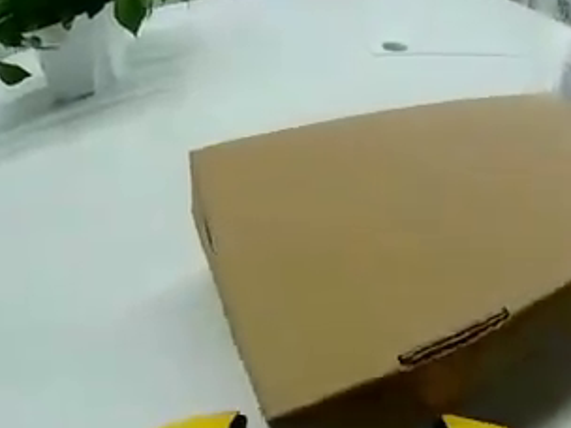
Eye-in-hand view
(1) How far is the round white table @ (x=4, y=254) from where the picture was taken?
[1] 10.1 centimetres [2] 17.4 centimetres [3] 5.9 centimetres [4] 30.0 centimetres
Solution: 4
(2) Where along the depth axis is the surface at (x=66, y=348), counting from the camera?
[1] 22.9 centimetres [2] 15.4 centimetres
Solution: 1
(3) Who's closer to the camera, the closed brown cardboard shoe box @ (x=444, y=239) or the surface at (x=228, y=158)?
[1] the closed brown cardboard shoe box @ (x=444, y=239) [2] the surface at (x=228, y=158)
Solution: 1
(4) I'm trying to tell which is farther from the camera, the surface at (x=524, y=329) or the surface at (x=200, y=256).
[1] the surface at (x=200, y=256) [2] the surface at (x=524, y=329)
Solution: 1
(5) Distance from camera to the surface at (x=369, y=136) minus distance to the surface at (x=273, y=410): what is it?
[1] 4.9 centimetres [2] 10.3 centimetres
Solution: 2
(6) What depth does the camera see the surface at (x=376, y=395) at?
[1] 4.7 centimetres [2] 22.4 centimetres [3] 10.2 centimetres
Solution: 3
(7) Give the 3D distance separating the surface at (x=524, y=329) and the closed brown cardboard shoe box @ (x=444, y=239).
[1] 4.6 centimetres [2] 2.2 centimetres [3] 1.0 centimetres
Solution: 1
